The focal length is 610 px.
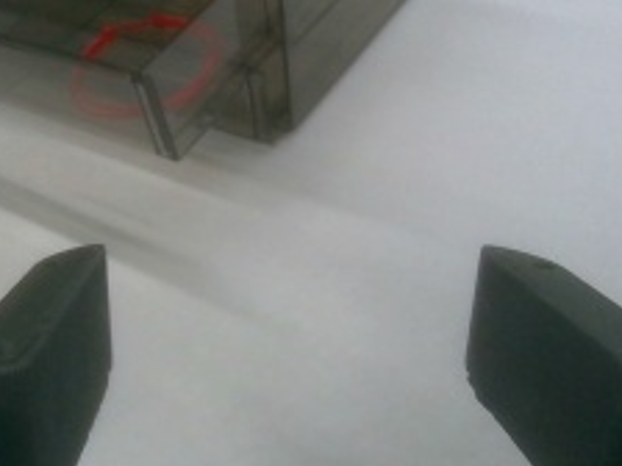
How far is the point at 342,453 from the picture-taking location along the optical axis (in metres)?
0.15

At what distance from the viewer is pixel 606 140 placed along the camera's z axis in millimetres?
223

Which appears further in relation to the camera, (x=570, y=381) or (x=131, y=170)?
(x=131, y=170)

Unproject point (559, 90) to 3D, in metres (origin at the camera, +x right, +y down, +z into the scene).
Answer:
(0.093, -0.054, 0.243)

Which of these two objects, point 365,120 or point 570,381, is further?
point 365,120

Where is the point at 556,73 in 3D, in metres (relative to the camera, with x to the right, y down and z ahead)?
(0.095, -0.063, 0.251)

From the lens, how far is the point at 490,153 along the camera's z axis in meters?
0.22

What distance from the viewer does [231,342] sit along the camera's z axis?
173mm

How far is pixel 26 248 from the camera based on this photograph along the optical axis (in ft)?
0.66

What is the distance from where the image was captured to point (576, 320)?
0.08 meters

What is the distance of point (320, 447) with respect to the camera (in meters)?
0.15

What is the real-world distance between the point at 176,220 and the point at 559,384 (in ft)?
0.49

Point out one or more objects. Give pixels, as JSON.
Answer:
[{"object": "red ring", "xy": [145, 65]}]

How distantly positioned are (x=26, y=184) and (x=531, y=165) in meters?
0.18

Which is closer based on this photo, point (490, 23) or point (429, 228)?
point (429, 228)

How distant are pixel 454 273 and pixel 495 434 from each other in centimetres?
5.0

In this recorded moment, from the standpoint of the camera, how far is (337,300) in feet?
0.59
